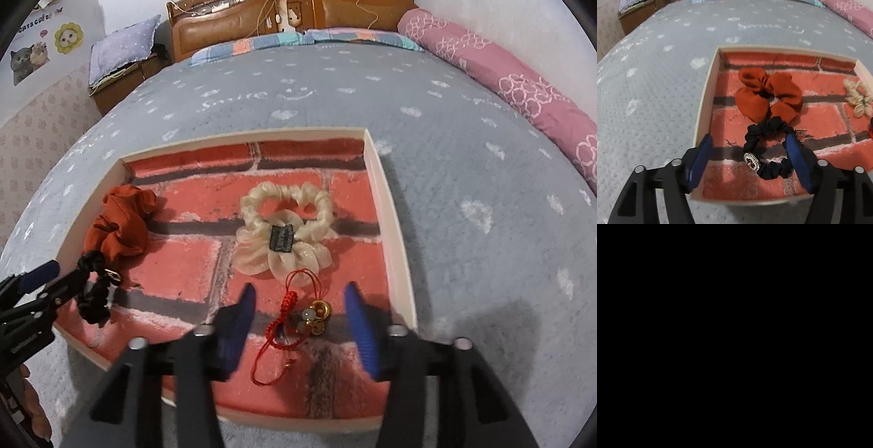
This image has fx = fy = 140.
Okay, the point at 744,131 versus the grey bedspread located at 638,93: which one's closer to the camera? the point at 744,131
Estimate the true distance between the grey bedspread located at 638,93 and the point at 687,31. 30.0 centimetres
I need to know: is the point at 742,97 over 9.7 centimetres from the camera? yes
